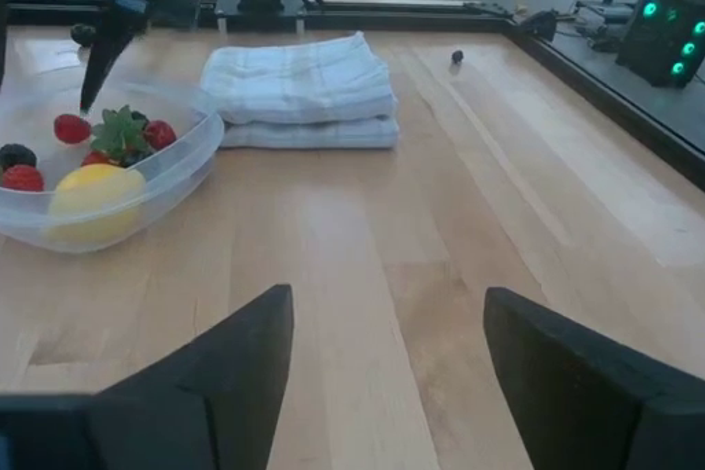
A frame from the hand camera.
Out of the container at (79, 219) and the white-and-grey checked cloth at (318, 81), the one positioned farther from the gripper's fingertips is the white-and-grey checked cloth.
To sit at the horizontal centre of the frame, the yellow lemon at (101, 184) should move right.
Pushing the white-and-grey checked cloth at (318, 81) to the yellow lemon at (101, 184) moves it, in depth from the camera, closer
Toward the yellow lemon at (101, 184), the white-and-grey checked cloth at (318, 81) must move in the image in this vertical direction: down.
